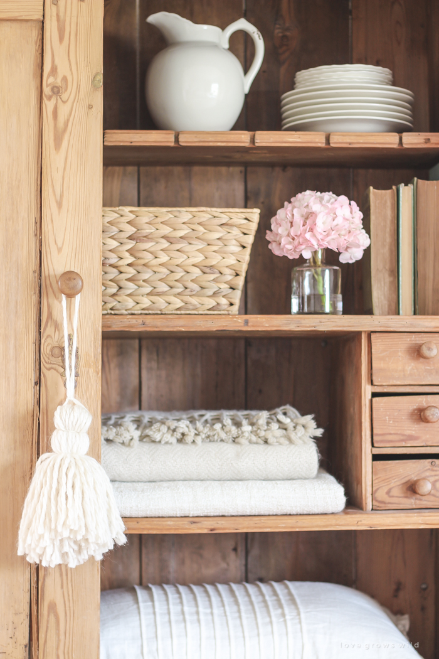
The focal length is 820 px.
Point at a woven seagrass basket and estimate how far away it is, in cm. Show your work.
Location: (175, 259)
Edge pixels: (102, 268), (249, 251)
Size in the image = sqrt((249 - 102)**2 + (268 - 251)**2) = 148 px
True size ~ 27.5 cm
Distance from the camera = focal length * true size / size in the image = 820 * 27.5 / 148 = 152.4 cm
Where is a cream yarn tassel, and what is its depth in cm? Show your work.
Location: (69, 488)
Edge pixels: (68, 563), (78, 297)
Size in the image = sqrt((78 - 68)**2 + (563 - 297)**2) = 266 px
True size ~ 44.4 cm
Distance from the camera = focal length * true size / size in the image = 820 * 44.4 / 266 = 136.9 cm
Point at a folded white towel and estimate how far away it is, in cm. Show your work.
Location: (230, 498)
Edge pixels: (116, 499), (343, 496)
Size in the image = sqrt((343 - 116)**2 + (499 - 496)**2) = 227 px
True size ~ 41.9 cm
Distance from the camera = focal length * true size / size in the image = 820 * 41.9 / 227 = 151.4 cm
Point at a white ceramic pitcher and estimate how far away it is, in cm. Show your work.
Location: (198, 75)
Edge pixels: (184, 130), (211, 26)
Size in the image = sqrt((211 - 184)**2 + (130 - 26)**2) = 107 px
True size ~ 21.3 cm
Distance from the camera = focal length * true size / size in the image = 820 * 21.3 / 107 = 163.2 cm
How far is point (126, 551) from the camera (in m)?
1.824
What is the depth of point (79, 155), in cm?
145.4
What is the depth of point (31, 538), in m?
1.342
